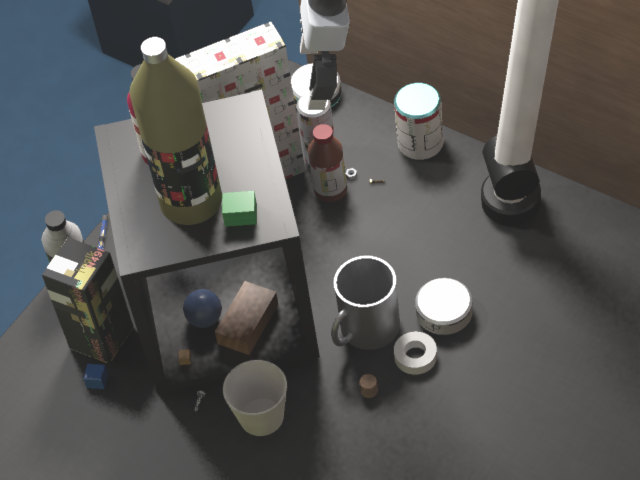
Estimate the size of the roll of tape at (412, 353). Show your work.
Actual size ≈ 6.2 cm
Opposite edges: (394, 353), (436, 353)
Size in pixels = 436 - 394 = 42 px
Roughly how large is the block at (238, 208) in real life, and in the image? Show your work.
Actual size ≈ 4.6 cm
Opposite edges: (222, 209), (256, 207)
Size in pixels = √((256 - 222)² + (209 - 207)²) = 34 px
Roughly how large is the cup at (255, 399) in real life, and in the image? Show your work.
Actual size ≈ 10.7 cm
Opposite edges: (255, 360), (255, 434)
Size in pixels = 434 - 360 = 74 px
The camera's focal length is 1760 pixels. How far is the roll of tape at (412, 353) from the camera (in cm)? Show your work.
Distance from the camera = focal length · actual size / size in pixels = 1760 · 6.2 / 42 = 259.8 cm
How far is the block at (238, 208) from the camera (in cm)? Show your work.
Distance from the camera = focal length · actual size / size in pixels = 1760 · 4.6 / 34 = 238.1 cm
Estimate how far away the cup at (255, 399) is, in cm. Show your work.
Distance from the camera = focal length · actual size / size in pixels = 1760 · 10.7 / 74 = 254.5 cm
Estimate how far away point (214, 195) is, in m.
2.392
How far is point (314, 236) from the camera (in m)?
2.756
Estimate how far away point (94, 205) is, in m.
4.058
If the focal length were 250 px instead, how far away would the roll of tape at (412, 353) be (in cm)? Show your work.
Distance from the camera = focal length · actual size / size in pixels = 250 · 6.2 / 42 = 36.9 cm
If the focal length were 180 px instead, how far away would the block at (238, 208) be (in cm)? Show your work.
Distance from the camera = focal length · actual size / size in pixels = 180 · 4.6 / 34 = 24.4 cm
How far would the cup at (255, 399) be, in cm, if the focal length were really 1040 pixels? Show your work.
Distance from the camera = focal length · actual size / size in pixels = 1040 · 10.7 / 74 = 150.4 cm
